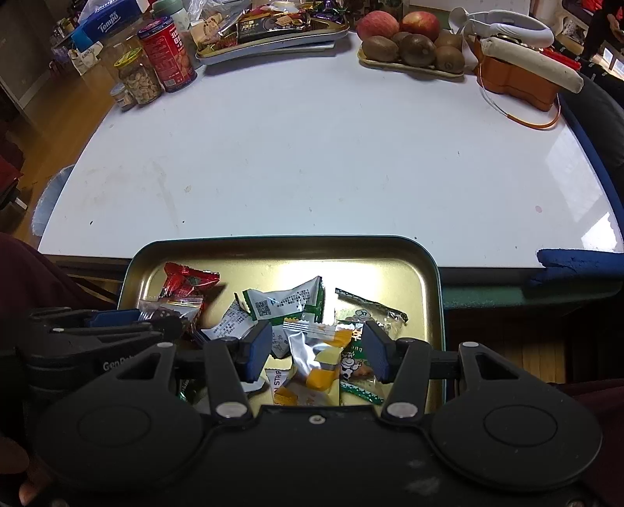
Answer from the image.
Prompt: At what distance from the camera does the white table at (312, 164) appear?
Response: Maybe 0.338 metres.

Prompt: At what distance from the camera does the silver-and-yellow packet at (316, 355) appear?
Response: Maybe 0.207 metres.

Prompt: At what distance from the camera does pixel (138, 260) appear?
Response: Maybe 0.275 metres.

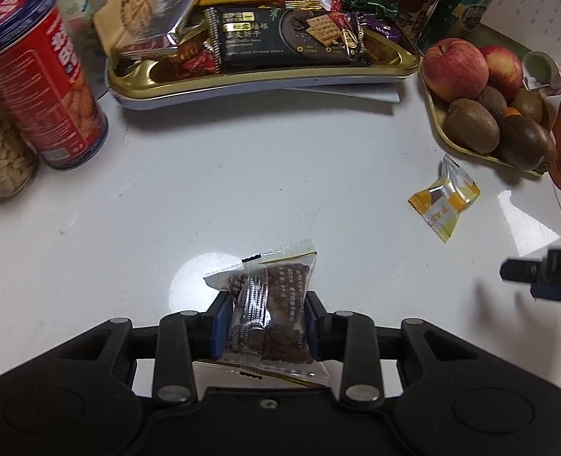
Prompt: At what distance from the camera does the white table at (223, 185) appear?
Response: Maybe 0.256 metres.

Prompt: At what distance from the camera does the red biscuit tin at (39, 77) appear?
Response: Maybe 0.150 metres.

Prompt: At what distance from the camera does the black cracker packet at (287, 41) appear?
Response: Maybe 0.228 metres.

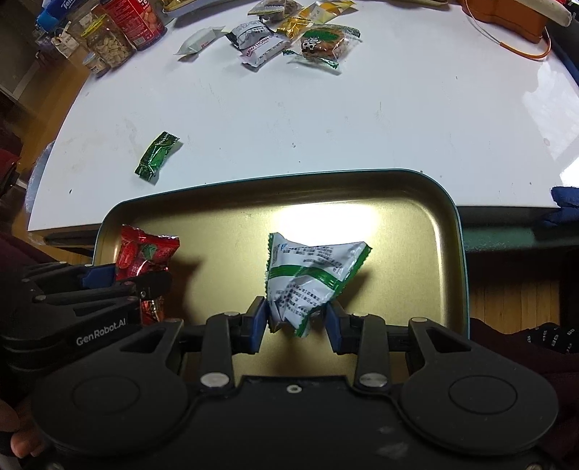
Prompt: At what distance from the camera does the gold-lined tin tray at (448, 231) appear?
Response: Maybe 0.165 metres.

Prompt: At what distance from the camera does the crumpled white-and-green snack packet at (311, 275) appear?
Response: Maybe 0.136 metres.

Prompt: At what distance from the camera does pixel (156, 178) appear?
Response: Maybe 0.262 metres.

